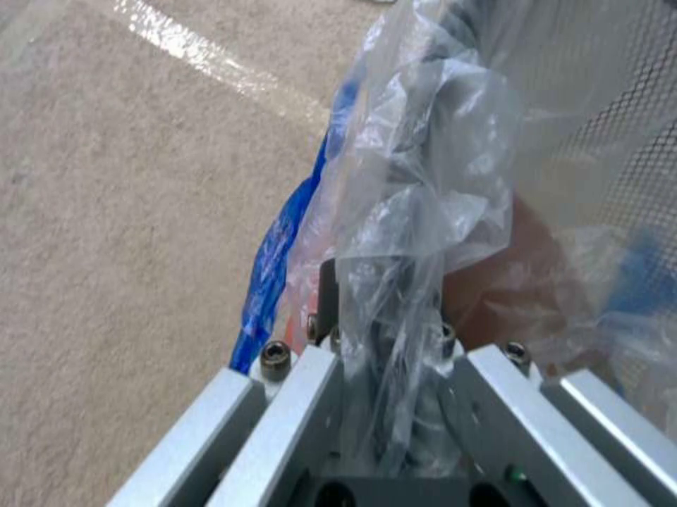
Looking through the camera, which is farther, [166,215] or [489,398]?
[166,215]

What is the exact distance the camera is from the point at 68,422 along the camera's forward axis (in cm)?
32.8

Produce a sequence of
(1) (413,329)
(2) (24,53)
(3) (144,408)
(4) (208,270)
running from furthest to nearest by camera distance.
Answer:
(2) (24,53) → (4) (208,270) → (3) (144,408) → (1) (413,329)

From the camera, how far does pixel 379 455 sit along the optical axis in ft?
0.328

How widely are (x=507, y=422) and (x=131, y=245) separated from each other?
418 mm

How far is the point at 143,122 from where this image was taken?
0.441 meters

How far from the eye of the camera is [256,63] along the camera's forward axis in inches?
19.14

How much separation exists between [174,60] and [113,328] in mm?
286

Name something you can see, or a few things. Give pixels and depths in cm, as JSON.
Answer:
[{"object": "crumpled liner", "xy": [417, 211], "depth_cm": 10.5}]

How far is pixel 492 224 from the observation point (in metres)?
0.116

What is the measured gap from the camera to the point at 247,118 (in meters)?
0.456

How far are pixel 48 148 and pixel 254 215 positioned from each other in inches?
10.34

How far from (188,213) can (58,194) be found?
152 mm

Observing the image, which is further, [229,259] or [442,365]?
[229,259]

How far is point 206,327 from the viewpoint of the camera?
1.208ft

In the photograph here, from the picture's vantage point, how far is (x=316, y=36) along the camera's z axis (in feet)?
1.681

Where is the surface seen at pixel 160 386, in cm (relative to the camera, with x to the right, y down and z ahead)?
(-18.2, 10.2, 34.6)

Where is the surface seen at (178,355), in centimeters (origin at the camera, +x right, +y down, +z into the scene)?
(-16.9, 8.0, 35.7)
